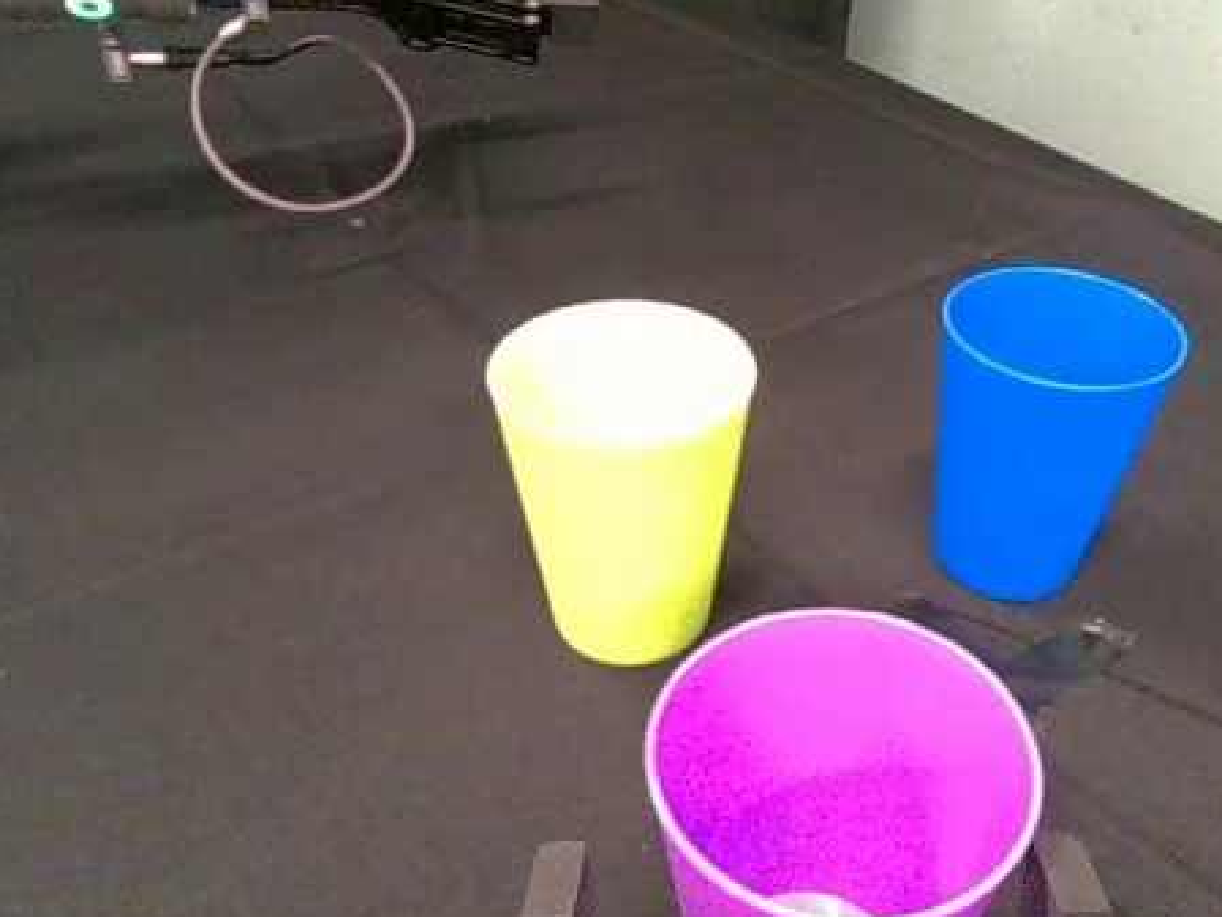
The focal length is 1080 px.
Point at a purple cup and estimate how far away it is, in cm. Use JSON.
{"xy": [842, 771], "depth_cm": 21.7}
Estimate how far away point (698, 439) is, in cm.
23.9
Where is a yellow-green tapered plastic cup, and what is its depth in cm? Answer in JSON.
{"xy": [624, 398], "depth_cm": 28.5}
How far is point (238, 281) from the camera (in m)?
0.447
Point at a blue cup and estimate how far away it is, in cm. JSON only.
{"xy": [1060, 357], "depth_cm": 31.8}
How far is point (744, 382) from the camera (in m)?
0.251
